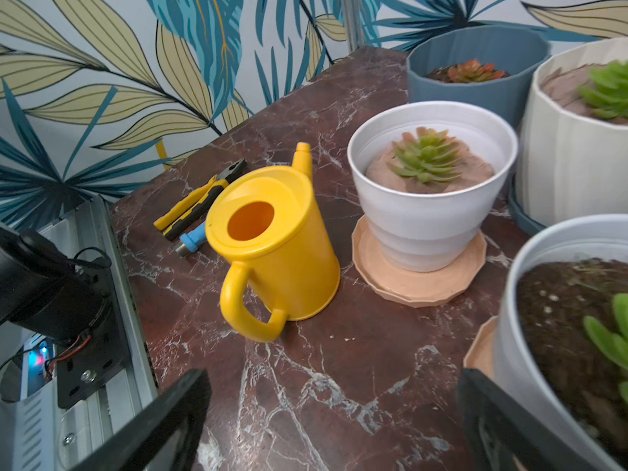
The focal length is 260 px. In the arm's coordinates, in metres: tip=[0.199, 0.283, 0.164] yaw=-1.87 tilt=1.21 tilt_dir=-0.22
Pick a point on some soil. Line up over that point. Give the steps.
Soil: at (566, 291)
Going straight down, the gripper lands at: (373, 442)
Offset right in the picture ≈ 0.128 m
Offset up in the picture ≈ 0.054 m
Picture right, in the arm's axes = (cos(yaw), sin(yaw)) = (cos(-1.87), sin(-1.87)) = (-0.295, -0.956)
Picture up, in the arm's axes = (-sin(yaw), cos(yaw)) = (0.956, -0.295)
Move = offset right × picture right + offset up × picture up = 0.128 × (-0.295, -0.956) + 0.054 × (0.956, -0.295) = (0.014, -0.138) m
Target = tip + move = (0.199, 0.283) + (0.014, -0.138) = (0.213, 0.145) m
Distance to move = √(0.014² + (-0.138)²) = 0.139 m
Lined up before moving (within 0.02 m)? 0.139 ≥ 0.02, so no
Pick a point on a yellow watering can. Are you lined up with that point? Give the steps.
Yellow watering can: at (275, 192)
Going straight down, the gripper lands at: (373, 442)
Offset right in the picture ≈ -0.055 m
Offset up in the picture ≈ 0.146 m
Picture right, in the arm's axes = (cos(yaw), sin(yaw)) = (cos(-1.87), sin(-1.87)) = (-0.295, -0.956)
Picture up, in the arm's axes = (-sin(yaw), cos(yaw)) = (0.956, -0.295)
Move = offset right × picture right + offset up × picture up = -0.055 × (-0.295, -0.956) + 0.146 × (0.956, -0.295) = (0.156, 0.010) m
Target = tip + move = (0.199, 0.283) + (0.156, 0.010) = (0.355, 0.293) m
Distance to move = √(0.156² + 0.010²) = 0.156 m
Lined up (within 0.02 m)? 0.156 ≥ 0.02, so no
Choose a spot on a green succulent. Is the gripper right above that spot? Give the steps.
Green succulent: at (427, 156)
Going straight down, the gripper lands at: (373, 442)
Offset right in the picture ≈ 0.074 m
Offset up in the picture ≈ 0.168 m
Picture right, in the arm's axes = (cos(yaw), sin(yaw)) = (cos(-1.87), sin(-1.87)) = (-0.295, -0.956)
Picture up, in the arm's axes = (-sin(yaw), cos(yaw)) = (0.956, -0.295)
Move = offset right × picture right + offset up × picture up = 0.074 × (-0.295, -0.956) + 0.168 × (0.956, -0.295) = (0.139, -0.120) m
Target = tip + move = (0.199, 0.283) + (0.139, -0.120) = (0.338, 0.163) m
Distance to move = √(0.139² + (-0.120)²) = 0.184 m
Lined up (within 0.02 m)? 0.184 ≥ 0.02, so no
